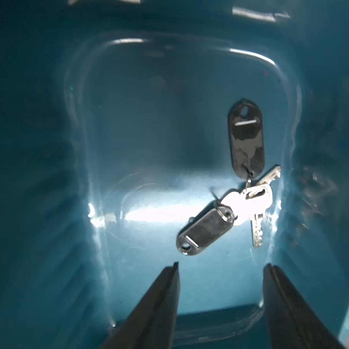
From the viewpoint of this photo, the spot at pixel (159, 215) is 0.141m away.
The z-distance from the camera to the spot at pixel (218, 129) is 0.120m.
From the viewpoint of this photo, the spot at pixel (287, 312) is 0.060m away.
